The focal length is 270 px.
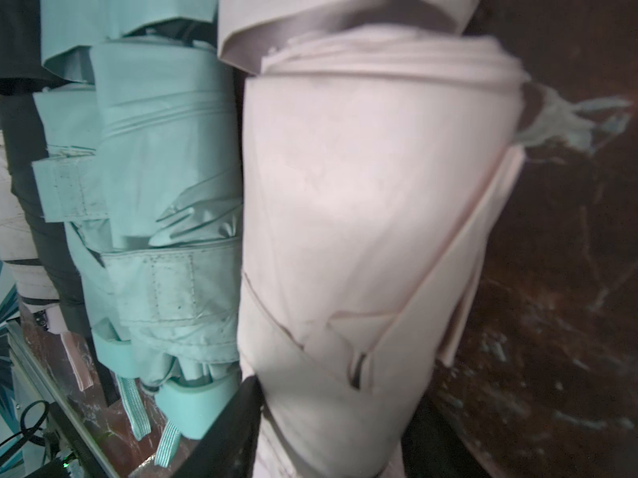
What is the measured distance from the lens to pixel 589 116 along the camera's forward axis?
0.205 ft

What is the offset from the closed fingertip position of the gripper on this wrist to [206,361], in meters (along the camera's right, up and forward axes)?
(-0.053, 0.000, 0.023)

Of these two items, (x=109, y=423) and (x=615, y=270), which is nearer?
(x=615, y=270)

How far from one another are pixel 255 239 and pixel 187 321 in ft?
0.191

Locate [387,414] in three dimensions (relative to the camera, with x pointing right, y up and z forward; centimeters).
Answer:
(1.7, -4.1, 6.7)

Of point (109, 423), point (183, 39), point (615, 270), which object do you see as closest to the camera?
point (615, 270)

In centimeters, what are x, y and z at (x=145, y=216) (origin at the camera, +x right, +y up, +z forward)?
(-6.7, 0.8, 10.7)

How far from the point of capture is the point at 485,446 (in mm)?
87

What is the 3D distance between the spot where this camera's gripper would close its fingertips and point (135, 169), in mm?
105

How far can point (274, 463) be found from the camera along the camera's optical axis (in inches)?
3.50

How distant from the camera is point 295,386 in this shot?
0.243 feet

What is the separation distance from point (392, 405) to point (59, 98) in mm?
192

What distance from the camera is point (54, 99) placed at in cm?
13.6

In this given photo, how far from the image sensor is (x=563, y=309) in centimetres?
7.1

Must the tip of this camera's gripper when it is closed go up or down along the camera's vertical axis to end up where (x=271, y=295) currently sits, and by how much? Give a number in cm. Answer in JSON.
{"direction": "up", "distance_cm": 3.5}

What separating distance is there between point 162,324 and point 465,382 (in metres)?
0.114

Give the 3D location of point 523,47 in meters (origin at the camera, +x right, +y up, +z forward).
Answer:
(0.054, 0.047, 0.067)

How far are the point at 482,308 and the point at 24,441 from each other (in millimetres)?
540

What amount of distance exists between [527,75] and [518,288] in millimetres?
54

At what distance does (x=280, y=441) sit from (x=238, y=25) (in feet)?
0.371

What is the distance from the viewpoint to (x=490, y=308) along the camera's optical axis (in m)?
0.080

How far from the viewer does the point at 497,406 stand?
0.083 metres

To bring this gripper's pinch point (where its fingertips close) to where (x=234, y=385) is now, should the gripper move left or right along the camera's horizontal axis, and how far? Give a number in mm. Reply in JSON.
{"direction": "left", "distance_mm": 42}

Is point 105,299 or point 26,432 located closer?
point 105,299

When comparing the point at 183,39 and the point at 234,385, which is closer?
the point at 183,39

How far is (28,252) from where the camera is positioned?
22.2 cm

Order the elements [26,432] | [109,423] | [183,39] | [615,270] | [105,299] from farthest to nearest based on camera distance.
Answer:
[26,432]
[109,423]
[105,299]
[183,39]
[615,270]
